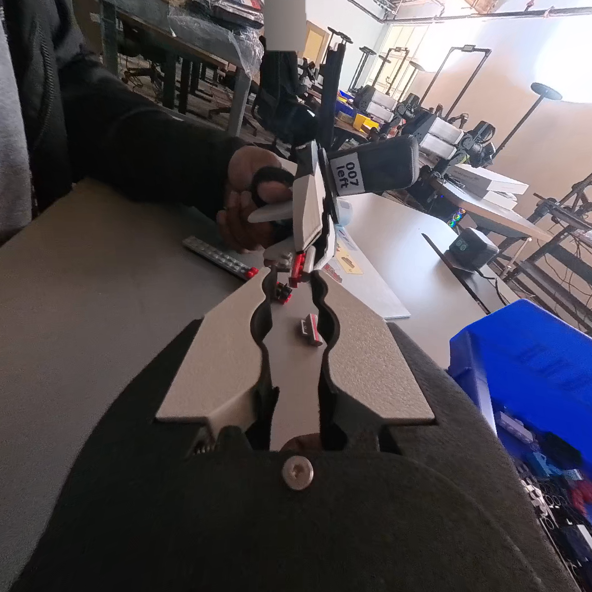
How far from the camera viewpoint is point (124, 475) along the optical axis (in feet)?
0.17

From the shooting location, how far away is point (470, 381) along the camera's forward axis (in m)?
0.21

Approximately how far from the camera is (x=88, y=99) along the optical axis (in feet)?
0.86

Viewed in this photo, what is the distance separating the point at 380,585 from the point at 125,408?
0.207ft

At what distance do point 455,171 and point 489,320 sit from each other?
168.5cm

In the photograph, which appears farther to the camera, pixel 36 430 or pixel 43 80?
pixel 43 80

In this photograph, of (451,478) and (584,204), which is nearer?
(451,478)

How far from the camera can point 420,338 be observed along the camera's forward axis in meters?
0.31

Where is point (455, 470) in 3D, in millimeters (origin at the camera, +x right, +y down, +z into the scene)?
(34, 37, 55)

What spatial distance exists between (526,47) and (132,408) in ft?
19.03

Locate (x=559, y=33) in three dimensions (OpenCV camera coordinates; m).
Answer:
(3.302, -3.298, 3.197)

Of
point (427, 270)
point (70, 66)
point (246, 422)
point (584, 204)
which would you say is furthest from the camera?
point (584, 204)

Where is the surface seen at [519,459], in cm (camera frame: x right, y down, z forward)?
(20.1, 14.6, 23.2)

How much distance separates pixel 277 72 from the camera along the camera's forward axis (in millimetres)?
2362

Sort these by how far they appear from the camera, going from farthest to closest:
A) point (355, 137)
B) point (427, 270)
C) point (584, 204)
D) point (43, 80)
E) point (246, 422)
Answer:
point (584, 204) → point (355, 137) → point (427, 270) → point (43, 80) → point (246, 422)

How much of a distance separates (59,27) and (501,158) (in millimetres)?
4985

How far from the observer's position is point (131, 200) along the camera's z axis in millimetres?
287

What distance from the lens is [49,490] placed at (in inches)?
4.72

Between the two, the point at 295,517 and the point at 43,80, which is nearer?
the point at 295,517

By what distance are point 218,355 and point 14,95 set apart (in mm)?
244

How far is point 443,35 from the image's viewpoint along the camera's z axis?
4553mm

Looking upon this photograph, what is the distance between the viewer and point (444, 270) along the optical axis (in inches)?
19.37

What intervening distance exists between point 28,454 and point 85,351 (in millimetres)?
57
